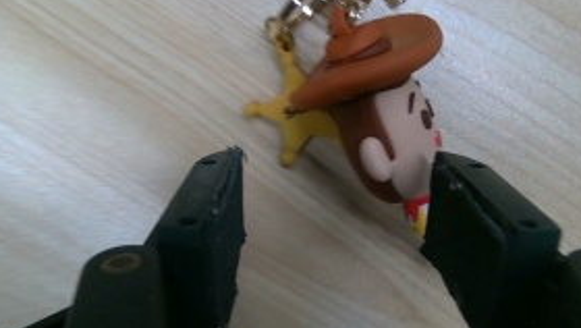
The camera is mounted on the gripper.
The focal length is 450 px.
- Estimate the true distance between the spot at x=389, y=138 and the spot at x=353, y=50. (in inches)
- 0.8 in
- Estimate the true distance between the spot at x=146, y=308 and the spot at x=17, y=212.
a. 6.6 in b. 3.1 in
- b. 3.1 in
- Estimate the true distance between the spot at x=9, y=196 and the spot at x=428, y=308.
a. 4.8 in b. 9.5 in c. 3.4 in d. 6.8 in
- a. 4.8 in
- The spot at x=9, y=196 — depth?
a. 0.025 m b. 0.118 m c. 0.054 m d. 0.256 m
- b. 0.118 m
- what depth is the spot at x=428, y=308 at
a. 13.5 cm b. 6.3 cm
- a. 13.5 cm
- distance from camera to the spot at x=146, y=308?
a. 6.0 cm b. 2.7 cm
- a. 6.0 cm
